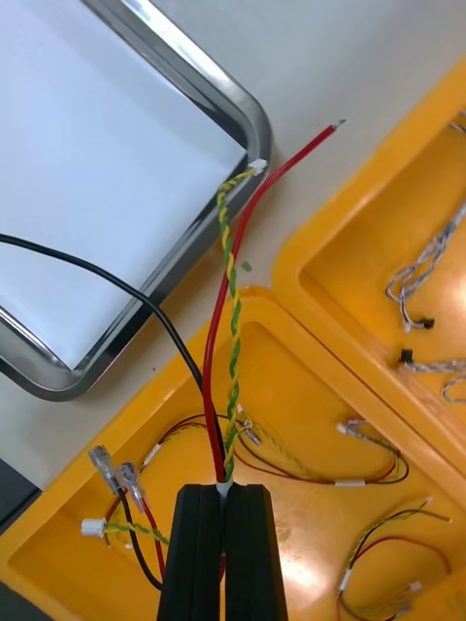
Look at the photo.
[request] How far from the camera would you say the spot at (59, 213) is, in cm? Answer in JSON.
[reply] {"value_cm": 27.6}
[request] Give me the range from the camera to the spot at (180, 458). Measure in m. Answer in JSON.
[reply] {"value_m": 0.325}
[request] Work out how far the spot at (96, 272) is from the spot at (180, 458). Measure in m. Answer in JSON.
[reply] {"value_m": 0.170}
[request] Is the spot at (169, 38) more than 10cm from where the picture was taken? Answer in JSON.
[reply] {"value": true}
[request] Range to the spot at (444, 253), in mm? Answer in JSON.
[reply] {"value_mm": 262}
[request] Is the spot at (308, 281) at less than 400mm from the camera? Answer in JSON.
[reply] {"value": true}
